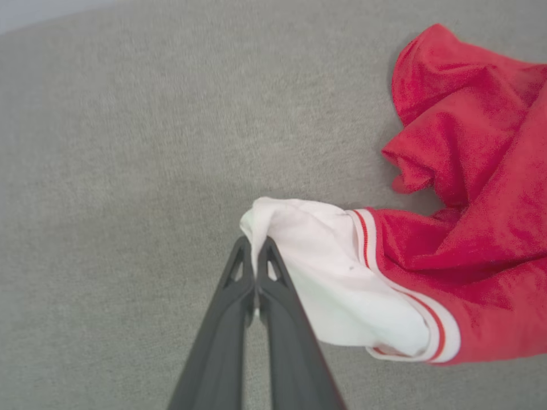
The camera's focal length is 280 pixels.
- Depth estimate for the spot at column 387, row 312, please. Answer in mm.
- 112 mm
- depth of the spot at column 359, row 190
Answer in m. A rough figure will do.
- 0.22 m
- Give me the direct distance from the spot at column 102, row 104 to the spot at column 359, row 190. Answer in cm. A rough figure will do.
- 23 cm
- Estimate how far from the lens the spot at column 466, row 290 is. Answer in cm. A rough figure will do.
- 16 cm
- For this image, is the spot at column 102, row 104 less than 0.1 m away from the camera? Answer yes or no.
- No
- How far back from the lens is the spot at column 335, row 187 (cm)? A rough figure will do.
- 22 cm
